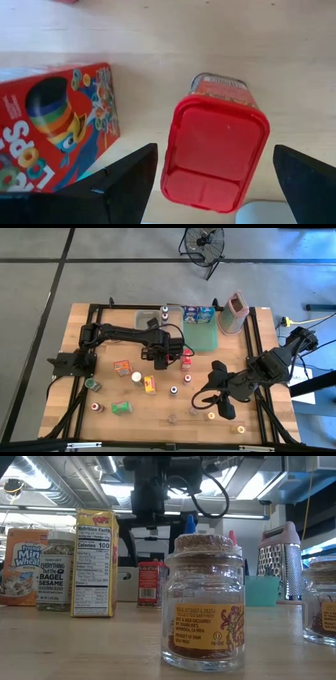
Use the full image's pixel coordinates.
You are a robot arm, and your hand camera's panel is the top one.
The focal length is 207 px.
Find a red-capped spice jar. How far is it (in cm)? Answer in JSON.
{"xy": [214, 153], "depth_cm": 10.4}
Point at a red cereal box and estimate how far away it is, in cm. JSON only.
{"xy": [50, 127], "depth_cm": 11.6}
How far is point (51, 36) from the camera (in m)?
0.173
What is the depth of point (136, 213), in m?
0.081
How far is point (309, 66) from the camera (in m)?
0.159
